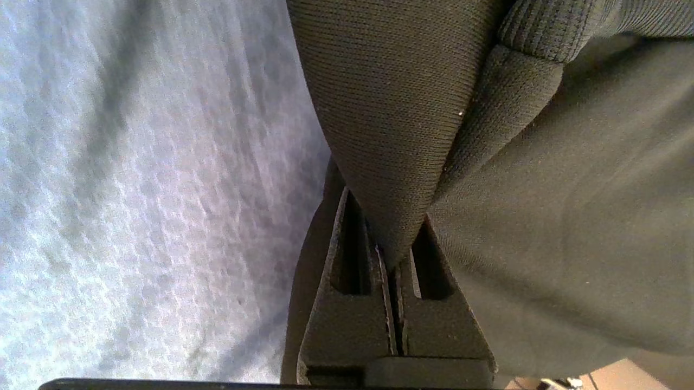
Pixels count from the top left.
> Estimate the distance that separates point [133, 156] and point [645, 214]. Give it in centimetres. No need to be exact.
26 centimetres
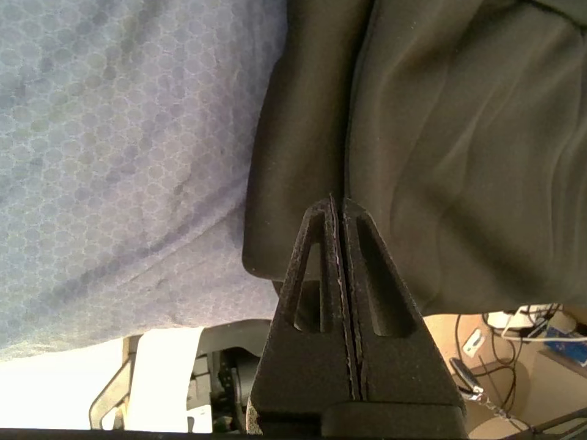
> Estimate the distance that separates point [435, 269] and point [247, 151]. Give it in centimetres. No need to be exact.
15 centimetres
